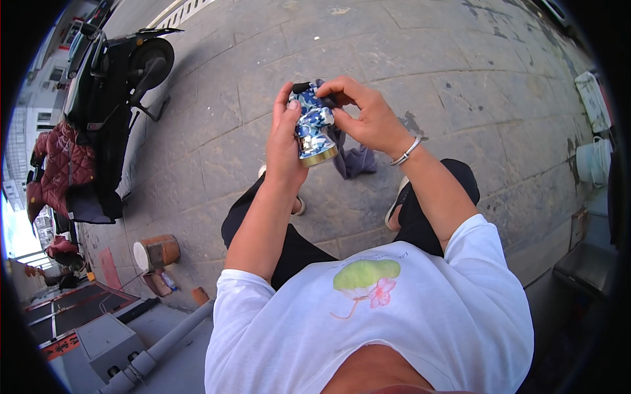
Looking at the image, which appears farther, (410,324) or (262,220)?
(262,220)

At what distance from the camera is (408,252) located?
327 millimetres

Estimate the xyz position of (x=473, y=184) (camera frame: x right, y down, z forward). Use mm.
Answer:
(333, -27, 326)

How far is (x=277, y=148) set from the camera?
24.1 cm

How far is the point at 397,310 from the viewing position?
203 millimetres

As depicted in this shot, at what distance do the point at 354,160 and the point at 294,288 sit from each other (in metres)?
0.530

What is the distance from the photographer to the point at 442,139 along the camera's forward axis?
0.690m

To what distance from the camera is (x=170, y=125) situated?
973mm

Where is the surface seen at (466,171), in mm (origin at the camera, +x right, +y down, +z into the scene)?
(320, -54, 333)

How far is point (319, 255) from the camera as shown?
513mm

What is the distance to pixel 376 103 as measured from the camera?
0.211 metres

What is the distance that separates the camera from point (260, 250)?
30.3cm

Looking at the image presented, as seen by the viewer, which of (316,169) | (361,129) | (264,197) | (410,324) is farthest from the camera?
(316,169)

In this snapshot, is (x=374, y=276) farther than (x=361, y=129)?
Yes

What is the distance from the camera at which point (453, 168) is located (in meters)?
0.343

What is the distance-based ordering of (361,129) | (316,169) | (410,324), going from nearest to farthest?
1. (410,324)
2. (361,129)
3. (316,169)

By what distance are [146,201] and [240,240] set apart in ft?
4.209

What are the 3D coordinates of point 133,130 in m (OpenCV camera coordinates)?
(-1.459, -0.545, 1.086)

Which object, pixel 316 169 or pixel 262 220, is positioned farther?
pixel 316 169

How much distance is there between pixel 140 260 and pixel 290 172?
42.12 inches

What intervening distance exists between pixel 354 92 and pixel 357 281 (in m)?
0.258

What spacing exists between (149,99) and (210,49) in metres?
0.637

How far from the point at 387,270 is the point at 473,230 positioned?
149mm
